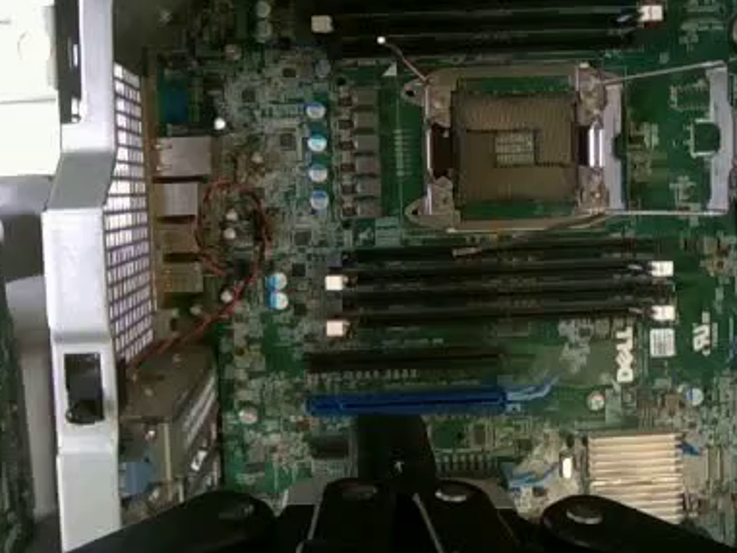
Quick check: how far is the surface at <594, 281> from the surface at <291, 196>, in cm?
15.0 cm
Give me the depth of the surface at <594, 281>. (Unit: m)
0.368 m
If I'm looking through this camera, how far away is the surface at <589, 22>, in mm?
355 mm
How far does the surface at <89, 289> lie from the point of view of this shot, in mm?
203 mm
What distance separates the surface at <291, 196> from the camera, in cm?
35.8 cm
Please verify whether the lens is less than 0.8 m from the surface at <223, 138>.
Yes
